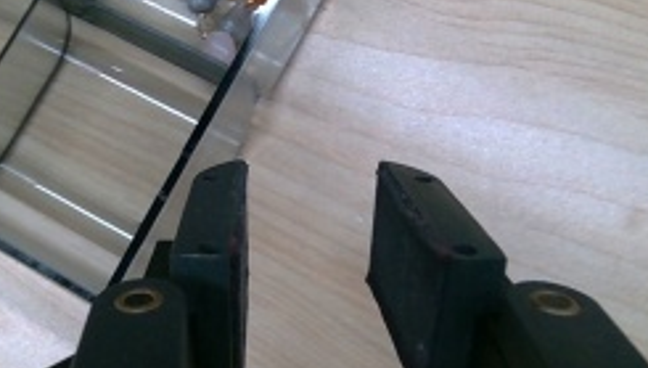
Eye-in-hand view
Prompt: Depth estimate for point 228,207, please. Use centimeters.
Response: approximately 8.8 centimeters

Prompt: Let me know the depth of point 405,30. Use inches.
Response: approximately 6.8 inches

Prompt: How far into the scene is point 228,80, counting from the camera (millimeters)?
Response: approximately 119 millimeters

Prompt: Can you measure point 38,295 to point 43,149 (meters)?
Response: approximately 0.042 meters

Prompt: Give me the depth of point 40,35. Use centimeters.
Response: approximately 16.7 centimeters

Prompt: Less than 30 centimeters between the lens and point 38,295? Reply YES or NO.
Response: YES

